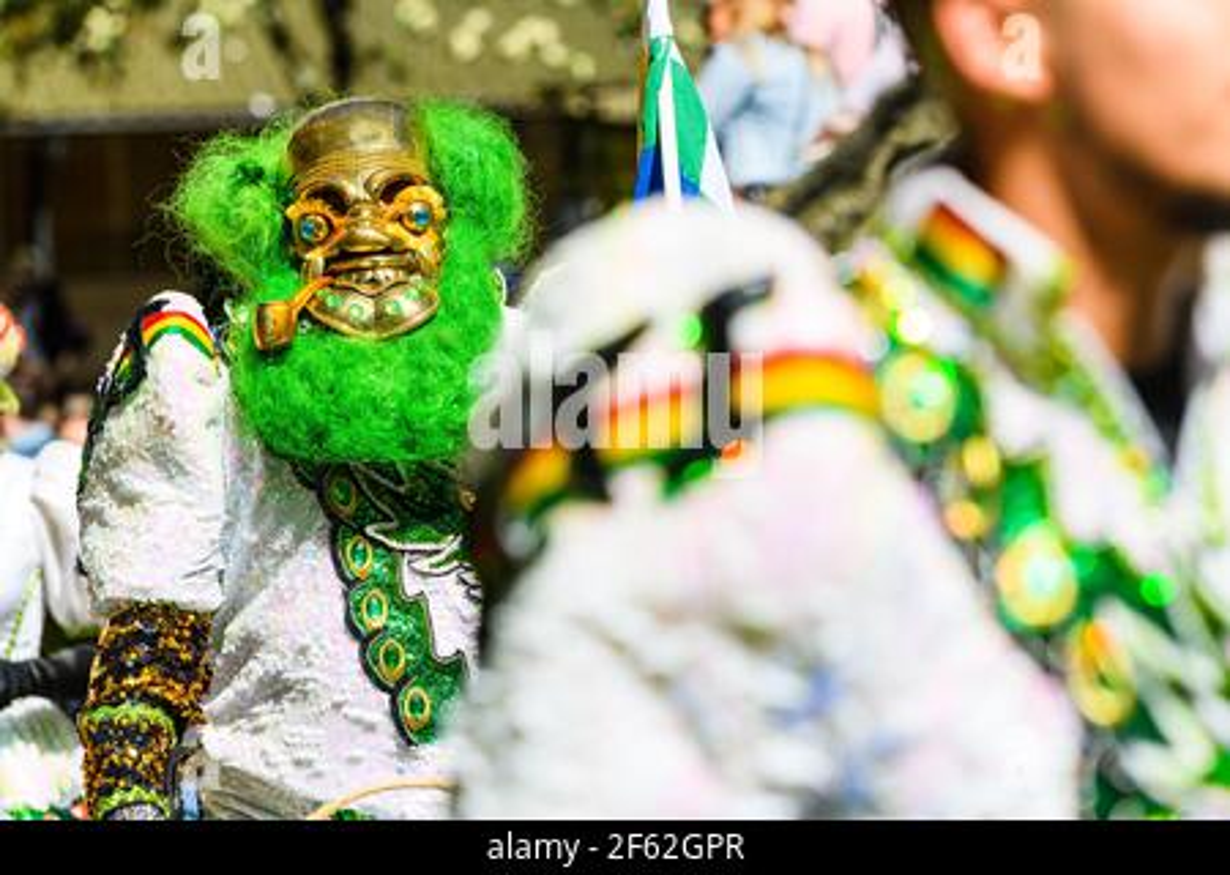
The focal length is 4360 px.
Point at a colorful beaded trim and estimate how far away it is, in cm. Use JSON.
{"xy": [143, 704], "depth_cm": 467.5}
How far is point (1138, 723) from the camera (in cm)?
278.8
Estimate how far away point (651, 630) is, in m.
2.700
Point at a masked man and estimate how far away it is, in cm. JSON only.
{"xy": [299, 471], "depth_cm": 477.4}
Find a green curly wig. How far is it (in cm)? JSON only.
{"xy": [343, 367], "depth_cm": 473.9}
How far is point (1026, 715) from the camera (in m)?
2.750
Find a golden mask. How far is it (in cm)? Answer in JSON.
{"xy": [359, 228], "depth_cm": 478.6}
